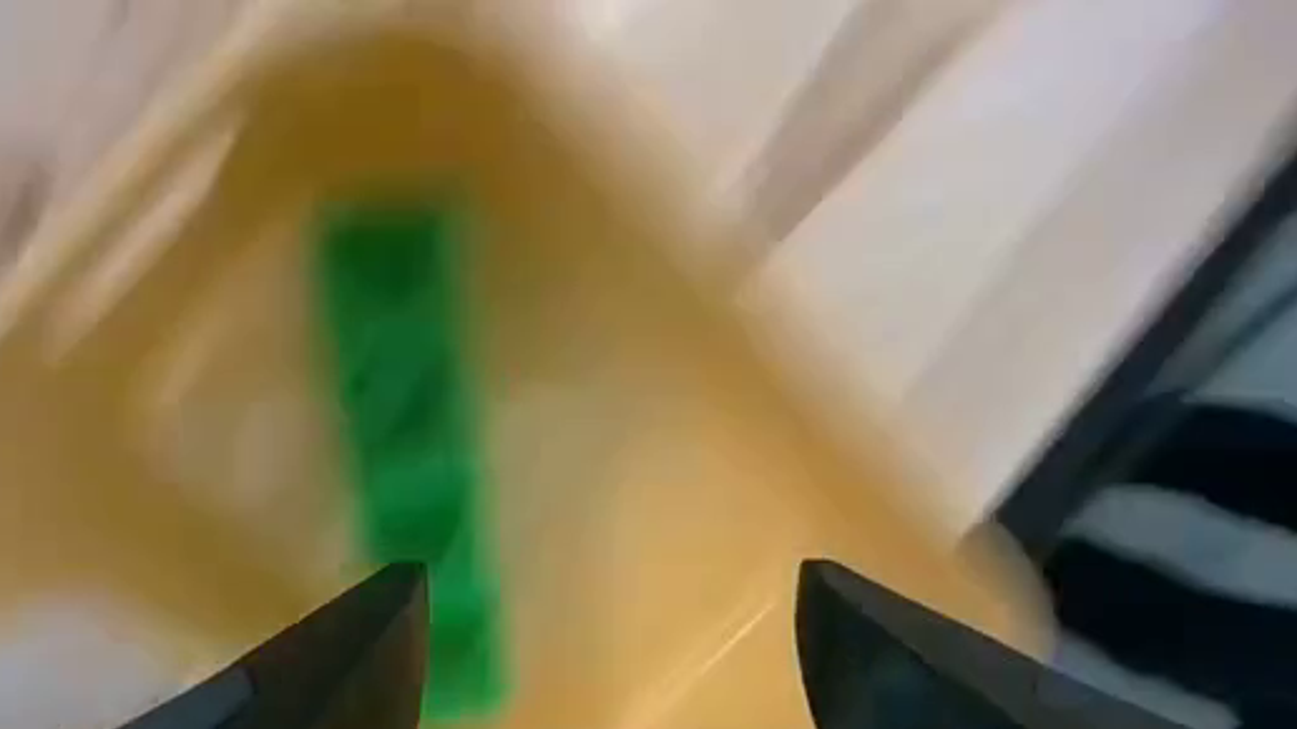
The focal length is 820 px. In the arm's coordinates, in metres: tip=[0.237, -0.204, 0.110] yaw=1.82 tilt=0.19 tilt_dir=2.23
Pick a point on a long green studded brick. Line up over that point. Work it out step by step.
Long green studded brick: at (408, 441)
Going straight down, the gripper lands at: (505, 408)
Gap right in the image: about -0.027 m
Gap up in the image: about -0.002 m
Image right, in the arm's axes = (cos(yaw), sin(yaw)) = (cos(1.82), sin(1.82)) = (-0.247, 0.969)
Image up, in the arm's axes = (-sin(yaw), cos(yaw)) = (-0.969, -0.247)
Move = gap right * image right + gap up * image up = -0.027 * (-0.247, 0.969) + (-0.002) * (-0.969, -0.247) = (0.009, -0.026) m
New position = tip + move = (0.237, -0.204) + (0.009, -0.026) = (0.246, -0.230) m
Distance to move = sqrt(0.009^2 + (-0.026)^2) = 0.028 m
Lined up to begin with (within 0.02 m)? 0.028 >= 0.02, so no
